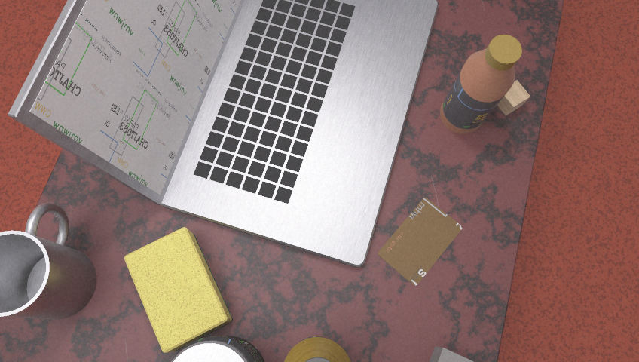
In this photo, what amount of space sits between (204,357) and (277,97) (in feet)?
0.987

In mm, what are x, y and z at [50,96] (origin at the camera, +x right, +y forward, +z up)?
(-206, 396, 64)

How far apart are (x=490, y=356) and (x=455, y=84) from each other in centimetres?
28.7

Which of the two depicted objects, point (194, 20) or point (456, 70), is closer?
point (194, 20)

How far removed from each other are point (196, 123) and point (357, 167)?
192mm

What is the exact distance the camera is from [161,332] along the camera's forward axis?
0.504m

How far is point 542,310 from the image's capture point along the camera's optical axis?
1184 mm

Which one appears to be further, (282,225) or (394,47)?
(394,47)

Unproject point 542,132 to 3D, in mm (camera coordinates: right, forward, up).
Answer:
(564, 1306, 123)

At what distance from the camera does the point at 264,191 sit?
1.875 ft

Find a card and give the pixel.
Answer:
(420,241)

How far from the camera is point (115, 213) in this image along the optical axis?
576 mm

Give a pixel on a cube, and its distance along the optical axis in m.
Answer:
(513, 98), 0.594 m

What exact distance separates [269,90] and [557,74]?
1024 mm

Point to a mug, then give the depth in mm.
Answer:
(29,271), 549 mm

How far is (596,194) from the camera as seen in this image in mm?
1262

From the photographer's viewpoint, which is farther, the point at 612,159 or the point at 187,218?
the point at 612,159

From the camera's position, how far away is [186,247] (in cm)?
52.8

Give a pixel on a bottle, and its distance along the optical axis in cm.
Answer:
(481, 84), 50.4 cm

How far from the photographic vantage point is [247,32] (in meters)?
0.628

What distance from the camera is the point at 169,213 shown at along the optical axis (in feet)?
1.893
